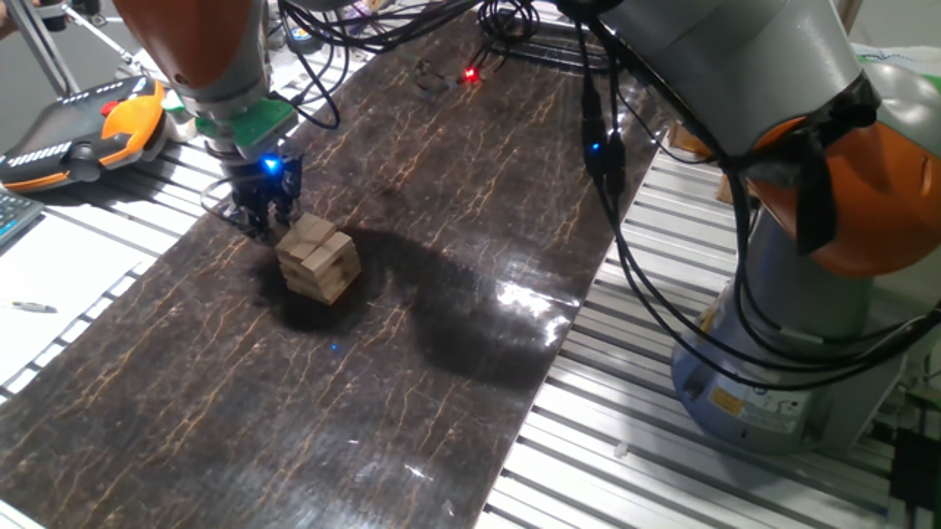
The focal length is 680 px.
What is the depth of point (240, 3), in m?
0.663
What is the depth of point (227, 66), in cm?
69.6
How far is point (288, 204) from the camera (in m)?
0.946
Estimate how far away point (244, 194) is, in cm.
86.3
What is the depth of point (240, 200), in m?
0.864
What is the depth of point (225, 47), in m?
0.677
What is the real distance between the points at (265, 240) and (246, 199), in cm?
9.0
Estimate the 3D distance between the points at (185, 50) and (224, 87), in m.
0.060
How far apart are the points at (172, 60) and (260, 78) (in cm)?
9.8
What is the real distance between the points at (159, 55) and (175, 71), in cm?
2.1
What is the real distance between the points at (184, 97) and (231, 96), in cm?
5.2
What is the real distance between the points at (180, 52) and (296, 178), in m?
0.289
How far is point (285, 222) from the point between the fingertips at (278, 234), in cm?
2.1
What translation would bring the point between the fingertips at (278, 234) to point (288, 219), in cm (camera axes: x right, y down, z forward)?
1.8, -2.0, -1.1
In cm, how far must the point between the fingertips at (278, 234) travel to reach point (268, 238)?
3.0
